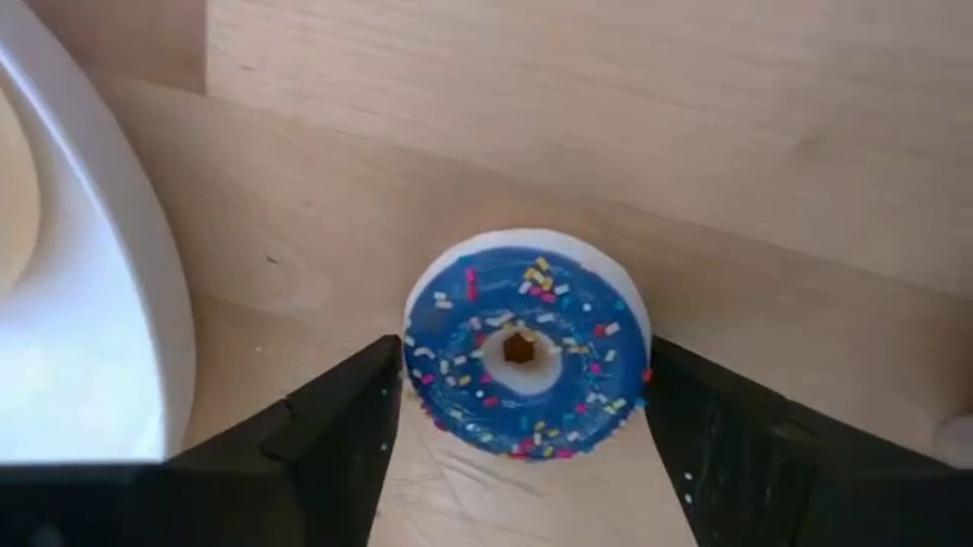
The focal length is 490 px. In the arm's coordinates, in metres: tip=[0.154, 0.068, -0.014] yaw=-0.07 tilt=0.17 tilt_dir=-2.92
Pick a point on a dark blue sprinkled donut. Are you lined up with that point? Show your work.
Dark blue sprinkled donut: at (523, 345)
Where the gripper would land: (533, 357)
Gap right in the image ≈ -0.002 m
Gap up in the image ≈ 0.009 m
Image right, in the arm's axes = (cos(yaw), sin(yaw)) = (cos(-0.07), sin(-0.07)) = (0.998, -0.070)
Image up, in the arm's axes = (-sin(yaw), cos(yaw)) = (0.070, 0.998)
Move = gap right × image right + gap up × image up = -0.002 × (0.998, -0.070) + 0.009 × (0.070, 0.998) = (-0.001, 0.009) m
New position = tip + move = (0.154, 0.068) + (-0.001, 0.009) = (0.153, 0.077) m
Distance to move = √((-0.001)² + 0.009²) = 0.009 m
Lined up (within 0.02 m)? 0.009 < 0.02, so yes
